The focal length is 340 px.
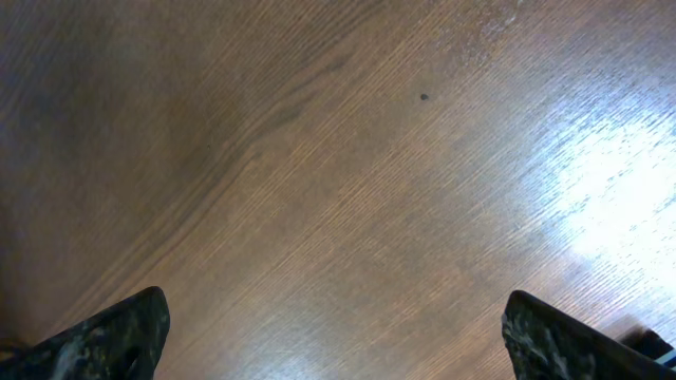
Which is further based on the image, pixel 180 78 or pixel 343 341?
pixel 343 341

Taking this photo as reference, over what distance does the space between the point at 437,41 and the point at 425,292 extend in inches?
7.71

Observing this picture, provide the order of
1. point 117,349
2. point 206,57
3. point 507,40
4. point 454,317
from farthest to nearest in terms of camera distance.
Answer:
point 454,317
point 206,57
point 507,40
point 117,349

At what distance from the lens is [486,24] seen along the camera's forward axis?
234mm

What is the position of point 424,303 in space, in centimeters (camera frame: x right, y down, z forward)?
(7.5, 9.7, 28.8)

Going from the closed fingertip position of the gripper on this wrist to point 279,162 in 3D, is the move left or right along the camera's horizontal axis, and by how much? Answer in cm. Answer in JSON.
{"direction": "left", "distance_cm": 4.4}

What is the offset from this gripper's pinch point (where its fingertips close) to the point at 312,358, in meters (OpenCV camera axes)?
(-0.021, 0.120, 0.217)

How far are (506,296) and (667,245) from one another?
12.1 centimetres

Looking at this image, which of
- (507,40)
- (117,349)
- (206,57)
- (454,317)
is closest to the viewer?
(117,349)

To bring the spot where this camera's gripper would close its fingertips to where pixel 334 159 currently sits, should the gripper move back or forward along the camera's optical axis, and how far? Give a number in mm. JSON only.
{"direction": "forward", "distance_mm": 173}

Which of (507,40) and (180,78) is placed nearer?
(507,40)

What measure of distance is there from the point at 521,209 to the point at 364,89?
0.493ft

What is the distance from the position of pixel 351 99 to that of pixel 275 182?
88mm

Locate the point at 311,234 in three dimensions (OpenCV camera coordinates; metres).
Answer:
(-0.020, 0.038, 0.284)

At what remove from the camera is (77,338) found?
0.065 metres

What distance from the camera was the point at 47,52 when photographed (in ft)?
0.895

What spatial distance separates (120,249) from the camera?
12.11 inches

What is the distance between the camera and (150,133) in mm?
279

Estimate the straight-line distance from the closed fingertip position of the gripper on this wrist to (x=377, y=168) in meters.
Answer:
0.181

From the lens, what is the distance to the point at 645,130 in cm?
23.9

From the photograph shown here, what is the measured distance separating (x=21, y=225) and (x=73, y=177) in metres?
0.077

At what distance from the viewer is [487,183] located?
0.259 meters

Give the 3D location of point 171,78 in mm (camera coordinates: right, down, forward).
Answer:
(-128, -86, 267)

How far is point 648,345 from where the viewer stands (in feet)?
0.909

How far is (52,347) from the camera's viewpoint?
0.061 metres

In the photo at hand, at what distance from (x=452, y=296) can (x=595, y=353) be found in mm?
233
